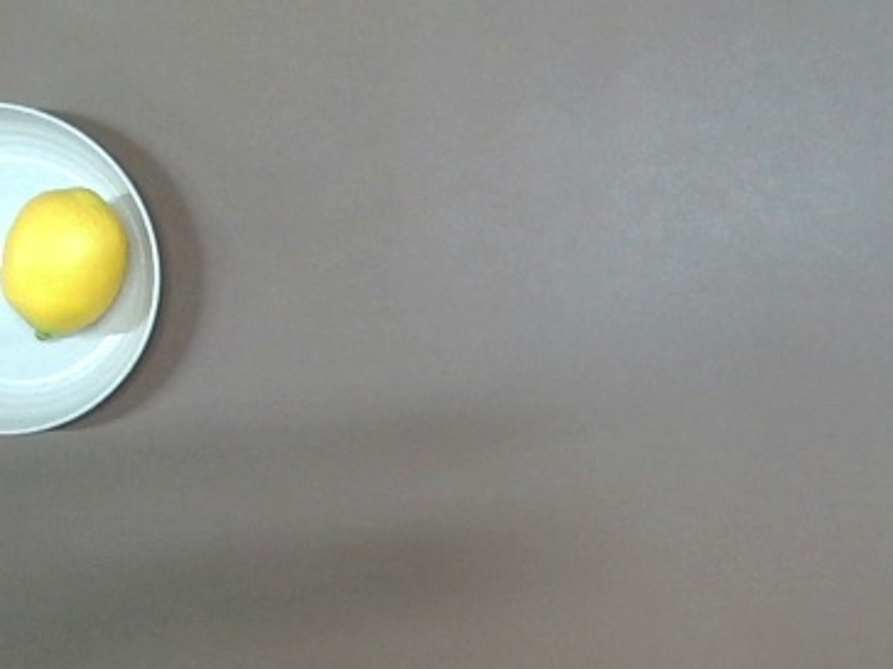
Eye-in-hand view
If the robot shifts sideways to the camera's right, does it go toward or away from the lemon?
Away from
To group a napkin with the lemon, which side of the photo, left or right, should it be placed on?
Left
